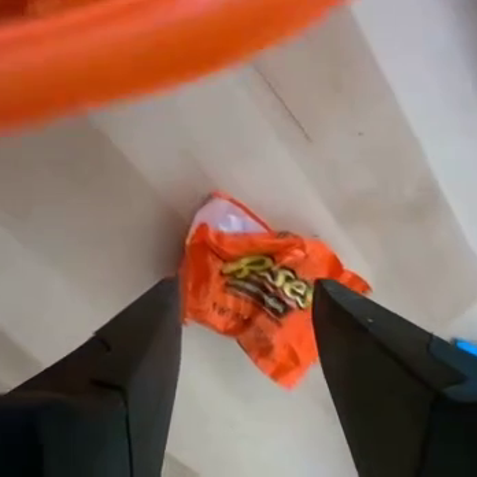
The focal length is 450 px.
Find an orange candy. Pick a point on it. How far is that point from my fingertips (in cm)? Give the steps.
Where the fingertips would meet: at (259, 303), depth: about 10.9 cm
Orange candy: at (259, 292), depth: about 15.9 cm
Ahead = object depth - fingertip depth = 15.9 - 10.9 = 5.0 cm
Right of the fingertips: about 0.5 cm
Down from the fingertips: about 0.5 cm
Distance = sqrt(ahead^2 + right^2 + down^2) = sqrt(5.0^2 + 0.5^2 + 0.5^2) = 5.0 cm
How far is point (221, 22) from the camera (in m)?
0.135
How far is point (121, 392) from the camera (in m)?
0.060
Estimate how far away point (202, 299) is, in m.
0.154
